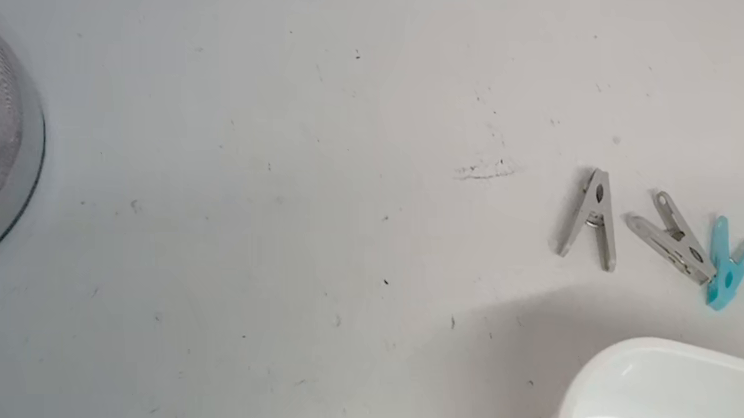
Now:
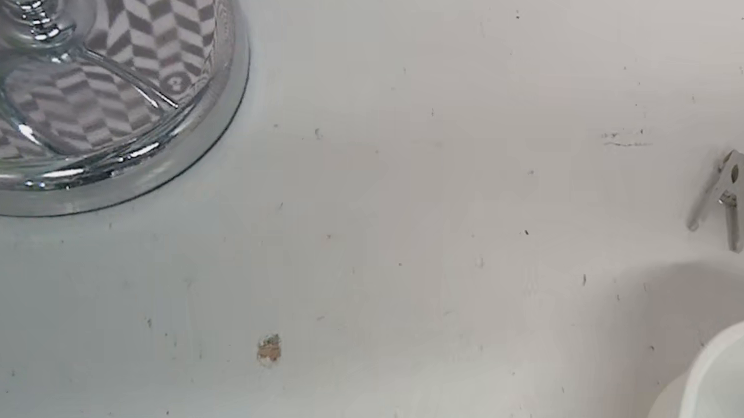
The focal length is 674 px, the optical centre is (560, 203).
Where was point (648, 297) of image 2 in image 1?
[521, 330]
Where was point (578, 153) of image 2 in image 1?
[437, 190]
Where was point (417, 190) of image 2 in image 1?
[260, 252]
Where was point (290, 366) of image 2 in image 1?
out of view
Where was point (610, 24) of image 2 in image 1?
[461, 54]
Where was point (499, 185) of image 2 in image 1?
[353, 234]
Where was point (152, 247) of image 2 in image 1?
out of view
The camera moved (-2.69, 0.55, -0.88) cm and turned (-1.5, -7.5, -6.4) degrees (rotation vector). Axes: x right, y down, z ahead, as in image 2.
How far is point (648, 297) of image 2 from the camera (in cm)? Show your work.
In image 1: (521, 330)
Lens distortion: small, but non-square pixels can throw off triangulation
Depth: about 35.4 cm
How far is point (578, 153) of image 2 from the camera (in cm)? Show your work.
In image 1: (437, 190)
Lens distortion: small
With the camera's turn undone = (437, 190) rotated by (1.5, 7.5, 6.4) degrees = (529, 164)
Parallax in x = 529 - 578 = -49 px
Pixels from centre = 529 - 560 = -31 px
Depth = (focal length * move right - pixels from centre * move ahead) / parallax = (674 * (-2.69) - (-31) * (-0.88)) / (-49) = (-1813.06 - 27.28) / (-49) = -1840.34 / (-49) = 37.6 cm
